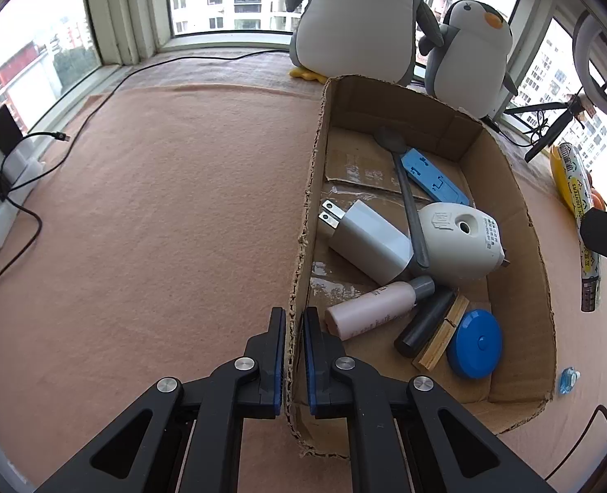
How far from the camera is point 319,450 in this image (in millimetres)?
65

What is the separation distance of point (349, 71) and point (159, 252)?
305 millimetres

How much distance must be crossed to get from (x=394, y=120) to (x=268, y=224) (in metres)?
0.162

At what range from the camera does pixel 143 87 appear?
10.40 inches

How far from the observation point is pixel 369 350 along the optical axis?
13.8 cm

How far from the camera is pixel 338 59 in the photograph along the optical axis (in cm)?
25.7

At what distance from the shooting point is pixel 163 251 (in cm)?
15.8

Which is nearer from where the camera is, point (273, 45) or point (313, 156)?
point (313, 156)

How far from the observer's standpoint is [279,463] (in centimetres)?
10.6

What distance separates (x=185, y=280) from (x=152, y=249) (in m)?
0.037

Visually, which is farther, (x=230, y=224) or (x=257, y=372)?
(x=230, y=224)

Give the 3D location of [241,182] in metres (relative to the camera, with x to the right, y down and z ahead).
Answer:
(-0.049, -0.051, 0.192)

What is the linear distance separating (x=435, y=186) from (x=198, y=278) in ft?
0.675

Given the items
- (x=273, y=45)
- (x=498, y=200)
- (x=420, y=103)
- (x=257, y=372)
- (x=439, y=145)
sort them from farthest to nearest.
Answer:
(x=273, y=45) > (x=439, y=145) > (x=420, y=103) > (x=498, y=200) > (x=257, y=372)

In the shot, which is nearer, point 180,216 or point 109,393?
point 109,393

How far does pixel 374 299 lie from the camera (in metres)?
0.133

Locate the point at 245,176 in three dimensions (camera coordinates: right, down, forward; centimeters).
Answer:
(-4.7, -5.7, 19.5)

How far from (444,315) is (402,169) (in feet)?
0.382

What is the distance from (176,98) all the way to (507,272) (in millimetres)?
393

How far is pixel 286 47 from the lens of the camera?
33.7 centimetres

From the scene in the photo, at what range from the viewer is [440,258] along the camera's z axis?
5.35 inches

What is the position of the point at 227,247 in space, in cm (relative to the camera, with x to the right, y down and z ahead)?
(-5.1, 0.1, 16.5)

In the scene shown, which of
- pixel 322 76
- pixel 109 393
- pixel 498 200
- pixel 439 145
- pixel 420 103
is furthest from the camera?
pixel 322 76
